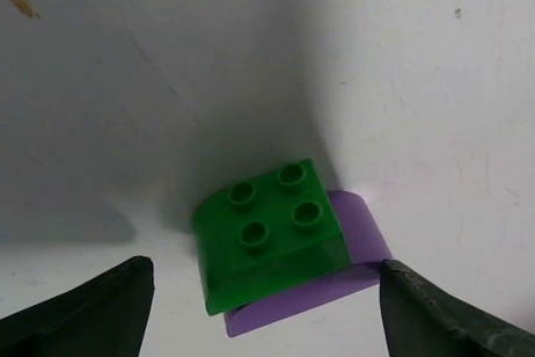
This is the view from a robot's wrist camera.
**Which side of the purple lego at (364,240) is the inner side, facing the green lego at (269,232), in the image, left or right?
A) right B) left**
B

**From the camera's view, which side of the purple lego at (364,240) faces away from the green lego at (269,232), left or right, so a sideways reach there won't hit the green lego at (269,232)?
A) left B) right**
B

